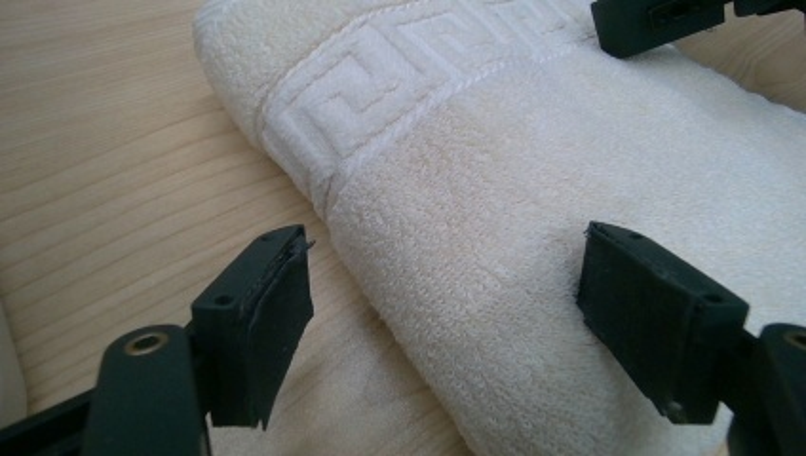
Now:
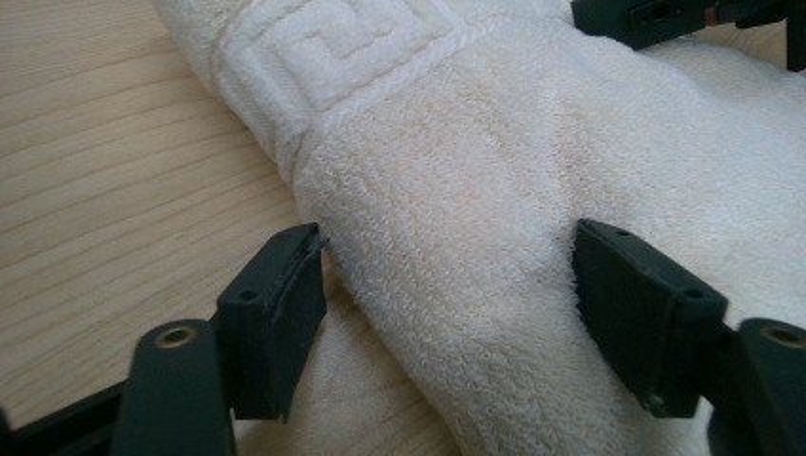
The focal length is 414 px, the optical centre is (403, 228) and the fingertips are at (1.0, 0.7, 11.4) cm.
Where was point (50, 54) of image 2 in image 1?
[124, 120]
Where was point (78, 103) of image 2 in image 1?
[149, 159]
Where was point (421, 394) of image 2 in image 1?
[436, 399]
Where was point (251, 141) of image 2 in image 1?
[290, 184]
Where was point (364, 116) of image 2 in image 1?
[378, 159]
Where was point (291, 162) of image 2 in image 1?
[324, 201]
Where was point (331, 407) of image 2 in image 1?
[367, 410]
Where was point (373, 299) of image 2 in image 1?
[391, 316]
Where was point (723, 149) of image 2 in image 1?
[707, 171]
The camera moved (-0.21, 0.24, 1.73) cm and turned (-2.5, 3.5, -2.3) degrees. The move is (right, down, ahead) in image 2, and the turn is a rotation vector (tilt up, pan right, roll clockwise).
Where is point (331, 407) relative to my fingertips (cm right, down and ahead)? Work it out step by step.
In image 1: (367, 410)
Lens distortion: small
Corrected for the turn = (367, 410) rotated by (2.5, -3.5, 2.3) degrees = (335, 388)
Parallax in y = 388 - 407 = -19 px
Pixels from centre = 388 - 228 = 160 px
Depth = (focal length * move down - pixels from centre * move ahead) / parallax = (414 * 0.24 - 160 * 1.73) / (-19) = (99.36 - 276.8) / (-19) = -177.44 / (-19) = 9.3 cm
Right of the camera = (x - centre x) * depth / focal length = (331 - 403) * 9.3 / 414 = -1.6 cm
Down from the camera = (y - centre y) * depth / focal length = (407 - 228) * 9.3 / 414 = 4.0 cm
From the fingertips = (right, down, depth) - fingertips = (-1.6, 4.0, 9.3) - (1.0, 0.7, 11.4) = (-2.6, 3.3, -2.1) cm
Would closing now pinch that exact spot? no
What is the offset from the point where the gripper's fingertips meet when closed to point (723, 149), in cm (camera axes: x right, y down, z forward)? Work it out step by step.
In image 1: (707, 171)
Lens distortion: small
Corrected for the turn = (707, 171) rotated by (2.5, -3.5, 2.3) degrees = (674, 167)
Parallax in x = 674 - 723 = -49 px
Pixels from centre = 674 - 403 = 271 px
Depth = (focal length * move right - pixels from centre * move ahead) / parallax = (414 * (-0.21) - 271 * 1.73) / (-49) = (-86.94 - 468.83) / (-49) = -555.77 / (-49) = 11.3 cm
Right of the camera = (x - centre x) * depth / focal length = (723 - 403) * 11.3 / 414 = 8.7 cm
Down from the camera = (y - centre y) * depth / focal length = (149 - 228) * 11.3 / 414 = -2.2 cm
From the fingertips = (right, down, depth) - fingertips = (8.7, -2.2, 11.3) - (1.0, 0.7, 11.4) = (7.7, -2.9, -0.1) cm
Would closing now pinch that exact spot? no
